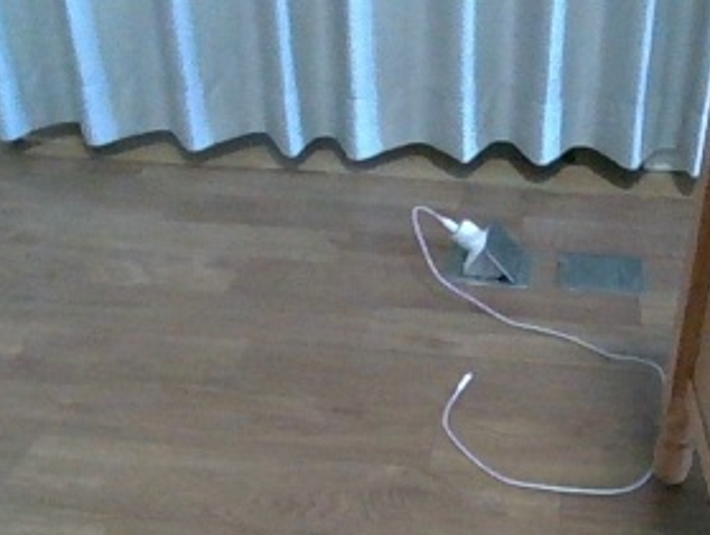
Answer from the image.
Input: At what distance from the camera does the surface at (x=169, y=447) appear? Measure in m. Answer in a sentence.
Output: That's 1.05 m.
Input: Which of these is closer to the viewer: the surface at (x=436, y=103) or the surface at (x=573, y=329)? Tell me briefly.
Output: The surface at (x=573, y=329), I think.
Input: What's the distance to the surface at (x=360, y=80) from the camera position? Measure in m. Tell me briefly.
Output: 1.66 m, roughly.
